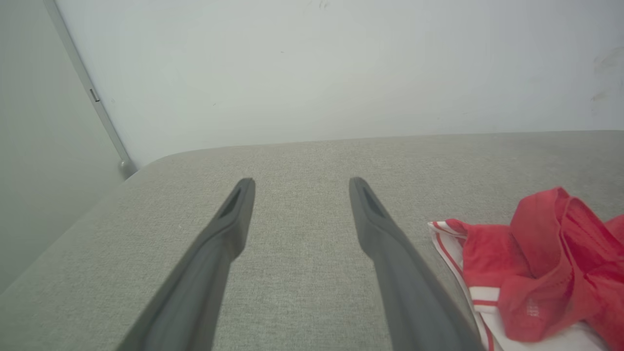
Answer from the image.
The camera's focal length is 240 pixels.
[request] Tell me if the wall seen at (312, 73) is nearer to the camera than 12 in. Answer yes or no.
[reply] No.
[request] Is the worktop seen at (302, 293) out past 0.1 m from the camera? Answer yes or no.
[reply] Yes.
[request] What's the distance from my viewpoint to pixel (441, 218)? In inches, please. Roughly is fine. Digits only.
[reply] 10
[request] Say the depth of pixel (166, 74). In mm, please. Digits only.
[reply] 647
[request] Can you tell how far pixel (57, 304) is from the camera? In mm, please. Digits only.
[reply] 215
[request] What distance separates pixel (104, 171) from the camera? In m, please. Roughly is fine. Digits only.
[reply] 0.71
